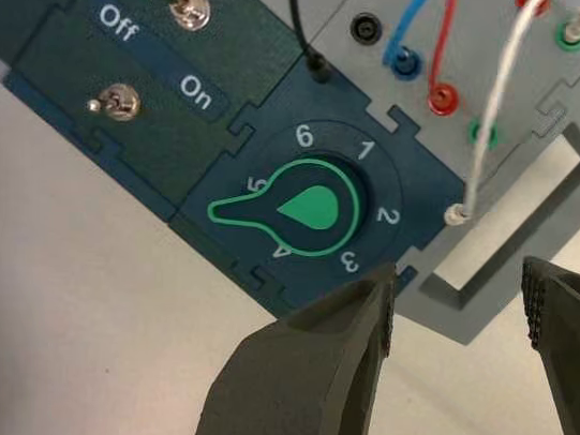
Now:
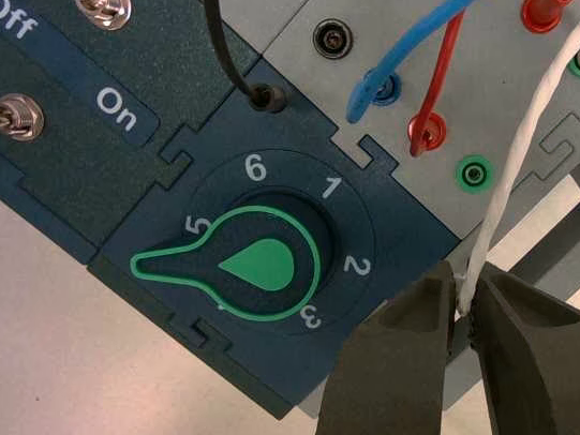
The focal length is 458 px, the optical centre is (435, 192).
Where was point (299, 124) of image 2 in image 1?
[340, 99]
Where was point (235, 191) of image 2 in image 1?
[288, 155]
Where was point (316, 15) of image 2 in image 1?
[352, 11]
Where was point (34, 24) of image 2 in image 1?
[137, 28]
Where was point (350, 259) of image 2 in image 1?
[382, 210]
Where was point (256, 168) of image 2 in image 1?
[305, 136]
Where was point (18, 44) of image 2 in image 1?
[124, 45]
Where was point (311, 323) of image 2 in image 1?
[350, 267]
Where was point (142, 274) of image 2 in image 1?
[217, 219]
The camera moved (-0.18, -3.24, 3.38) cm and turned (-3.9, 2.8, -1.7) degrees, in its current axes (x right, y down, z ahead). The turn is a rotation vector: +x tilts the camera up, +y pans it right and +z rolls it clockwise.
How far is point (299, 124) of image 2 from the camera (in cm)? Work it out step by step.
Match in image 1: (340, 99)
Lens distortion: small
With the camera's turn undone = (340, 99) rotated by (3.9, -2.8, 1.7) degrees = (318, 62)
Disparity in y = 62 - 124 = -62 px
Pixels from centre = 62 - 192 = -130 px
Depth = (focal length · move down - pixels from centre · move ahead) / disparity = (458 · (-3.24) - (-130) · 3.38) / (-62) = (-1483.92 - (-439.4)) / (-62) = -1044.52 / (-62) = 16.8 cm
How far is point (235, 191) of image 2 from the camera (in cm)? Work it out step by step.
Match in image 1: (288, 155)
Lens distortion: small
With the camera's turn undone = (288, 155) rotated by (3.9, -2.8, 1.7) degrees = (263, 118)
Disparity in y = 118 - 191 = -73 px
Pixels from centre = 118 - 192 = -74 px
Depth = (focal length · move down - pixels from centre · move ahead) / disparity = (458 · (-3.24) - (-74) · 3.38) / (-73) = (-1483.92 - (-250.12)) / (-73) = -1233.8 / (-73) = 16.9 cm
